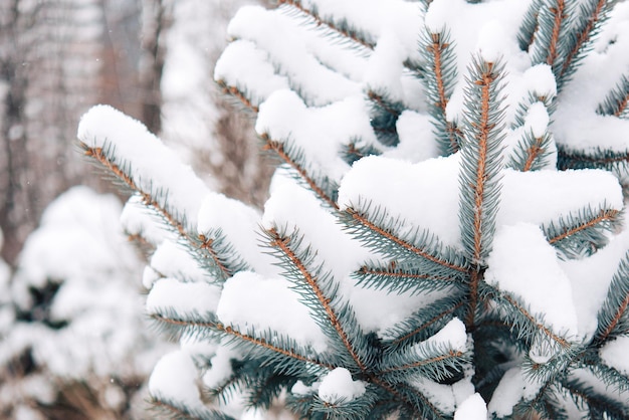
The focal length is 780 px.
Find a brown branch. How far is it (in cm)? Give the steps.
Location: (241, 336)
Opposite edges: (153, 313), (334, 366)
Size in pixels = √((334 − 153)² + (366 − 313)²) = 189 px
Real size ≈ 14.7 cm
Depth = focal length × real size / size in pixels = 780 × 14.7 / 189 = 60.7 cm
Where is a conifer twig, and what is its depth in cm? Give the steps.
Location: (152, 202)
Opposite edges: (81, 143), (230, 273)
Size in pixels = √((230 − 81)² + (273 − 143)²) = 198 px
Real size ≈ 15.9 cm
Depth = focal length × real size / size in pixels = 780 × 15.9 / 198 = 62.6 cm
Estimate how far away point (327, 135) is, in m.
0.713
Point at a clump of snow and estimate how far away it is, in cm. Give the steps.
Location: (144, 160)
Opposite edges: (87, 112), (199, 207)
Size in pixels = √((199 − 87)² + (207 − 112)²) = 147 px
Real size ≈ 12.2 cm
Depth = focal length × real size / size in pixels = 780 × 12.2 / 147 = 64.7 cm
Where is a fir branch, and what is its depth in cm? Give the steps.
Location: (481, 158)
Opposite edges: (475, 262), (485, 61)
Size in pixels = √((485 − 475)² + (262 − 61)²) = 201 px
Real size ≈ 14.0 cm
Depth = focal length × real size / size in pixels = 780 × 14.0 / 201 = 54.3 cm
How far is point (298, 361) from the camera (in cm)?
62.7
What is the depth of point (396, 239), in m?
0.555
